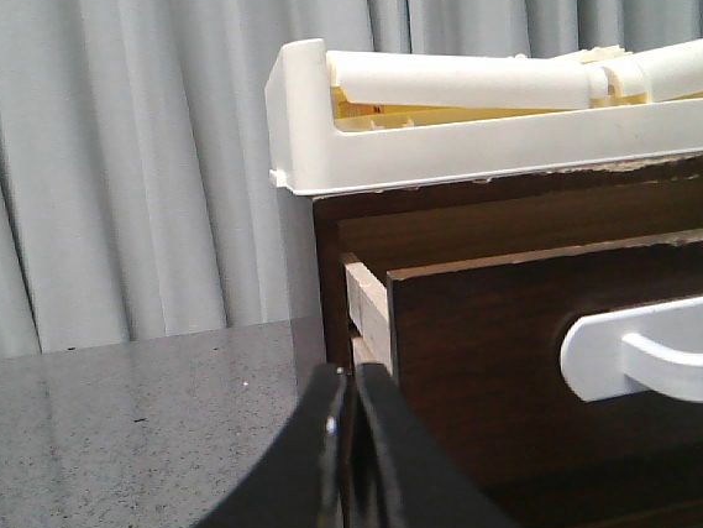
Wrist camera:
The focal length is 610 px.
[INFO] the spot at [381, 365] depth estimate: 110 mm.
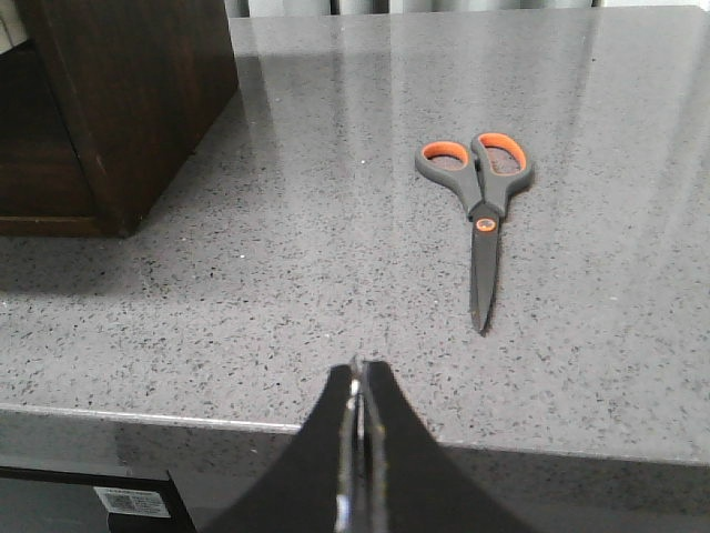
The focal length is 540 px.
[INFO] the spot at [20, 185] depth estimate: 317 mm.
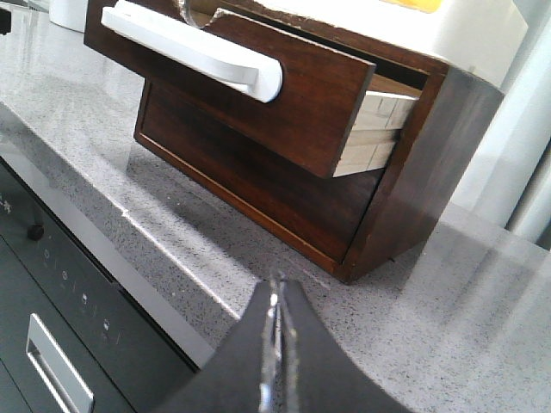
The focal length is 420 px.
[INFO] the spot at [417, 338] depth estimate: 356 mm.
